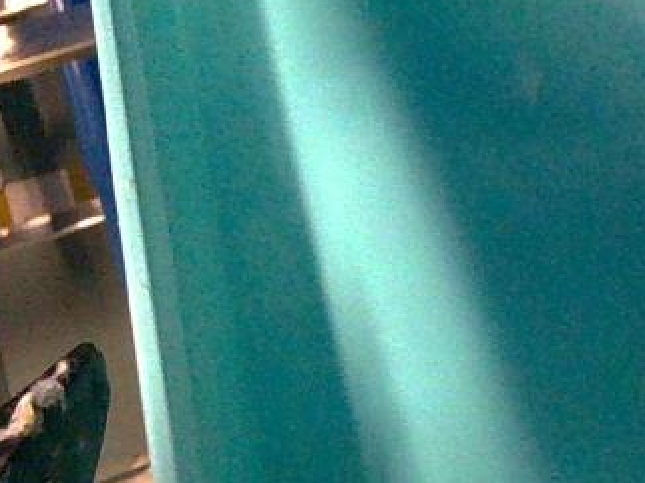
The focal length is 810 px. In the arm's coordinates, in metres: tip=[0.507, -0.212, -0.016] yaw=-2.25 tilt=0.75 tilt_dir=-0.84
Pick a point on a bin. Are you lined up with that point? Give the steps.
Bin: pixel (522, 90)
Where the gripper would land if lowered vertically: (345, 358)
Error right in the picture: about 0.063 m
Error up in the picture: about 0.086 m
Picture right, in the arm's axes = (cos(yaw), sin(yaw)) = (cos(-2.25), sin(-2.25)) = (-0.628, -0.778)
Picture up, in the arm's axes = (-sin(yaw), cos(yaw)) = (0.778, -0.628)
Move = error right * picture right + error up * picture up = 0.063 * (-0.628, -0.778) + 0.086 * (0.778, -0.628) = (0.027, -0.103) m
Goal = tip + move = (0.507, -0.212) + (0.027, -0.103) = (0.534, -0.315) m
Length of the move = sqrt(0.027^2 + (-0.103)^2) = 0.106 m
Lined up (within 0.02 m)? 0.106 >= 0.02, so no
